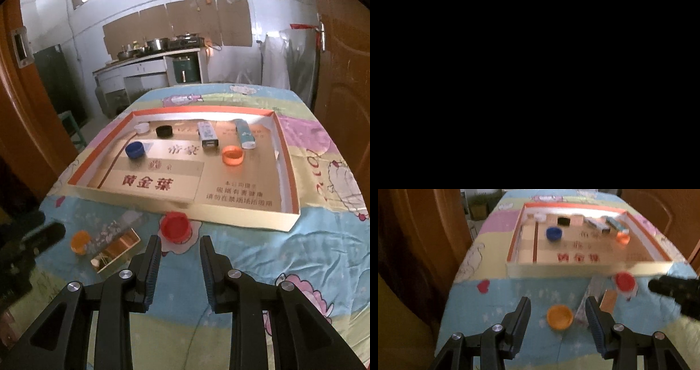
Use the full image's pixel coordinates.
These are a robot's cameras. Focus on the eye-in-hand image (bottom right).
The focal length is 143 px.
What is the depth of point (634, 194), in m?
0.89
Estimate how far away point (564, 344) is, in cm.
14.1
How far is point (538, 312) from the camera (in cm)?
16.8
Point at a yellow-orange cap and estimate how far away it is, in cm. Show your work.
Position in the image: (559, 317)
Edges: (546, 318), (574, 318)
Apparent span = 574 − 546 = 28 px
Real span ≈ 3.2 cm
Depth = focal length × real span / apparent span = 143 × 3.2 / 28 = 16.3 cm
